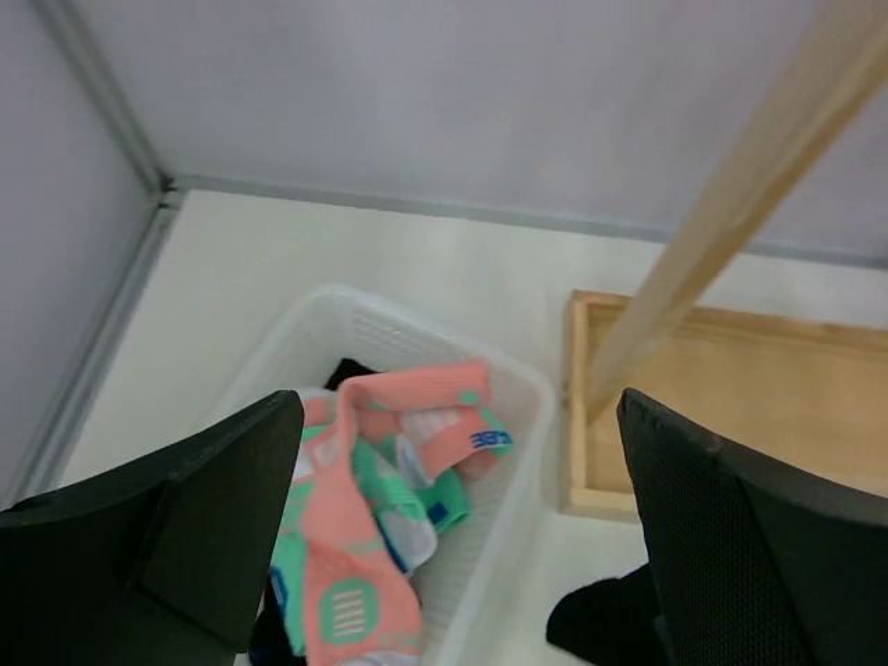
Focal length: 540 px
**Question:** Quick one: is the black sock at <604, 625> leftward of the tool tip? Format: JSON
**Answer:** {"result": false}

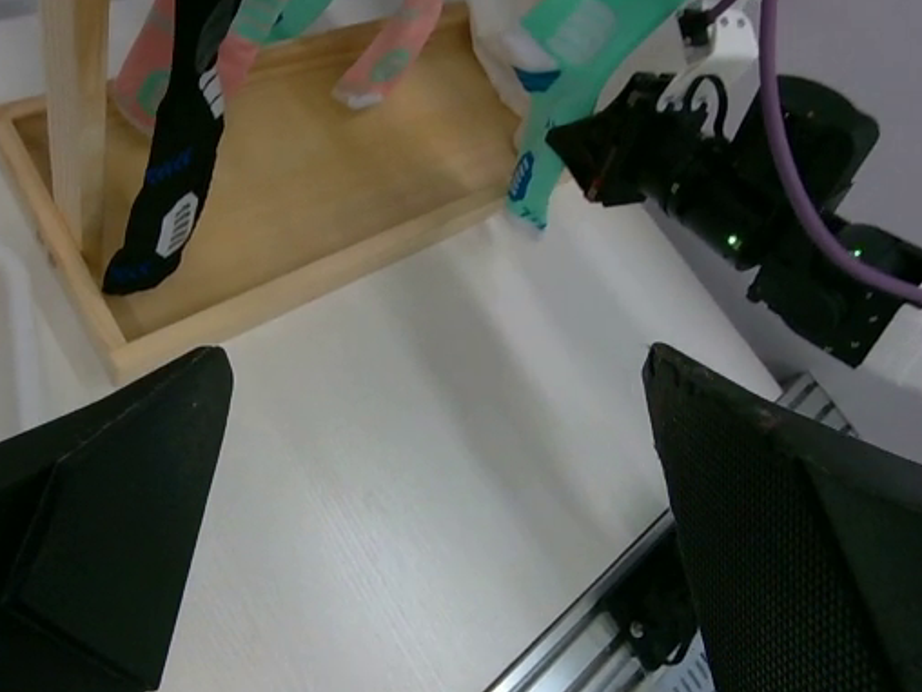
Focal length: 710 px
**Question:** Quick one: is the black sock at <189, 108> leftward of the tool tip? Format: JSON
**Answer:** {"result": true}

